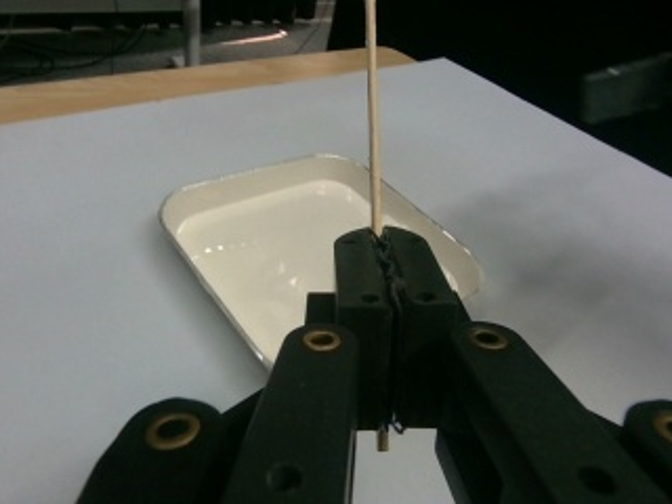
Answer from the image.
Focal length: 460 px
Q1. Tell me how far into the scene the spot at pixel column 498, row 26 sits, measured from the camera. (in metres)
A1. 0.948 m

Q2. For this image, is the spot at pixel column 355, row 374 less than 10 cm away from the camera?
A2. yep

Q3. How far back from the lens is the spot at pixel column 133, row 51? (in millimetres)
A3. 1872 mm

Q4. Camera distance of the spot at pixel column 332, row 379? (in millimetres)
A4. 64 mm

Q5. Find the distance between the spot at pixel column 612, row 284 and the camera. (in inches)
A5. 12.5 in

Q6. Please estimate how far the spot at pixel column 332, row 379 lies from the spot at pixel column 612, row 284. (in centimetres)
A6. 31.9 cm

